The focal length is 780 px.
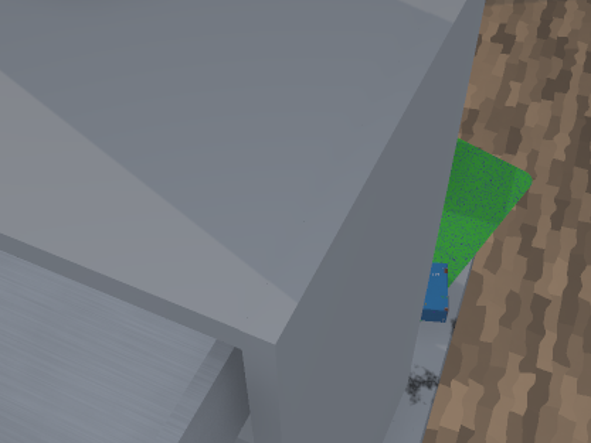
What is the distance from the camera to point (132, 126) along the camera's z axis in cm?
33.9

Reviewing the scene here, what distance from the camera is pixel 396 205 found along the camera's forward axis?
40.0 cm

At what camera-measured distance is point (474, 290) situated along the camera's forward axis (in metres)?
1.648

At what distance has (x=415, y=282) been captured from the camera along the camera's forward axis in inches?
23.21

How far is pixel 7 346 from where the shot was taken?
0.380 metres

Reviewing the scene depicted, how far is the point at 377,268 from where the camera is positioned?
1.347 feet
